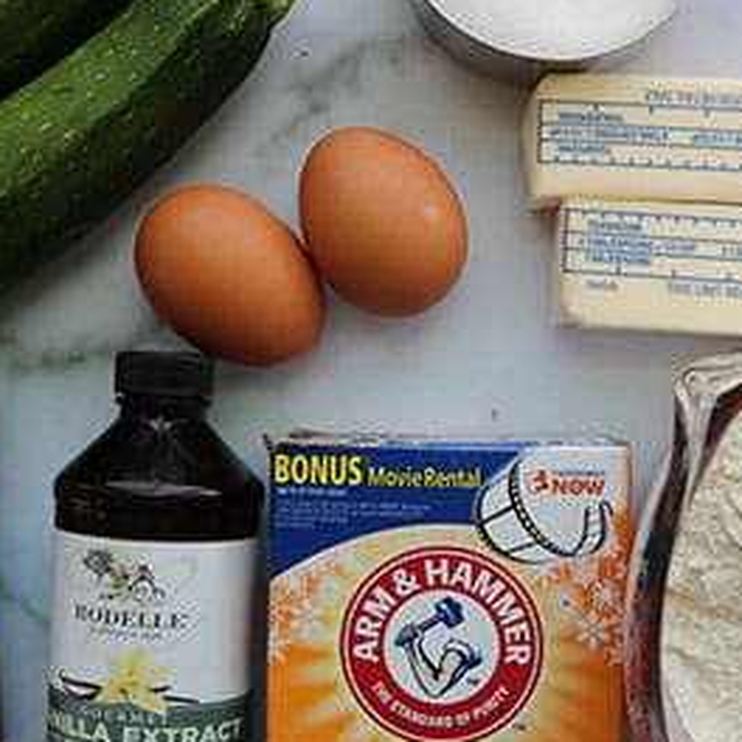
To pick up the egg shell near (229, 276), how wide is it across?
approx. 4.0 cm
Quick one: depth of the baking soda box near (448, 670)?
approx. 58.8 cm
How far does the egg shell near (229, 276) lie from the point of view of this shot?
approx. 58.5 cm
